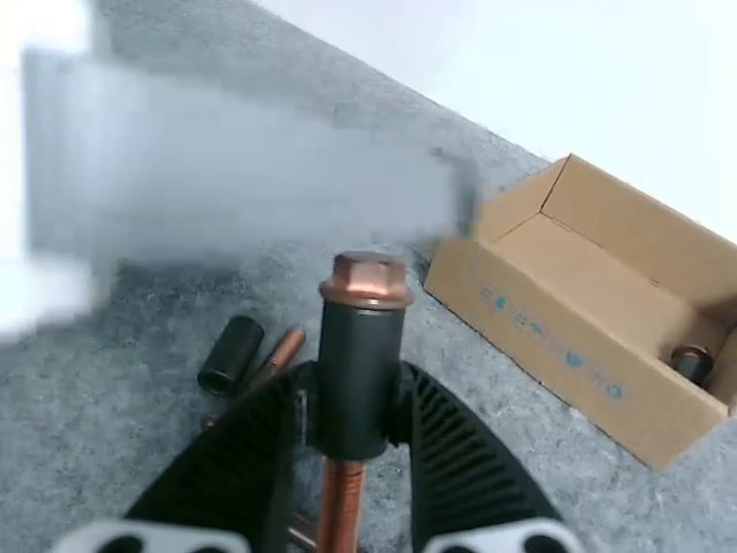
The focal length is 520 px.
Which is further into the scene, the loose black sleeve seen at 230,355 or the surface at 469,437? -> the loose black sleeve seen at 230,355
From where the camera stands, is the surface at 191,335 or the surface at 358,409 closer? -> the surface at 358,409
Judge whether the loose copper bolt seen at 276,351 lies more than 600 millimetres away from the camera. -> no
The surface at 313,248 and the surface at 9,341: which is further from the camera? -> the surface at 313,248
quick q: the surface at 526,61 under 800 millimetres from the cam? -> yes
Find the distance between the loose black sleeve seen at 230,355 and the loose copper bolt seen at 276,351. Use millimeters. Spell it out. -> twenty-three millimetres
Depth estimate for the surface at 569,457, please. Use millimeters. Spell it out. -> two hundred forty-one millimetres
